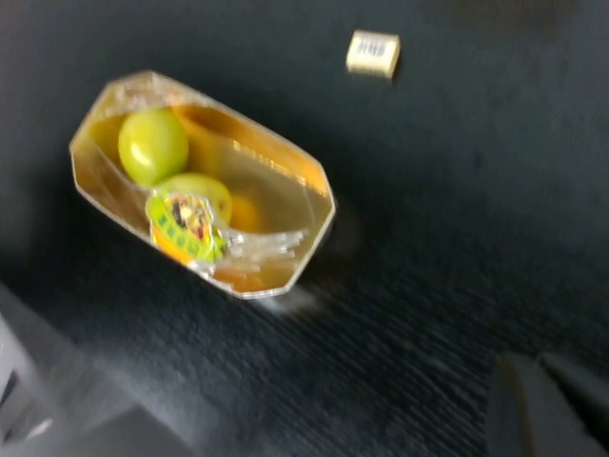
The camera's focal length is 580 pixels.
Quick one: depth of the spot at pixel (525, 347), in inches? Tell me briefly.

13.5 in, roughly.

i need the depth for the spot at pixel (490, 219)
I need it in inches. Tell me briefly.

Approximately 14.5 in.

From where this photo was taken, how far away is the spot at pixel (209, 84), in inches? Tell me briefly.

17.8 in, roughly.

Which is more close to camera, the spot at pixel (38, 318) or the spot at pixel (464, 319)? Answer in a sentence.

It looks like the spot at pixel (464, 319) is nearer.

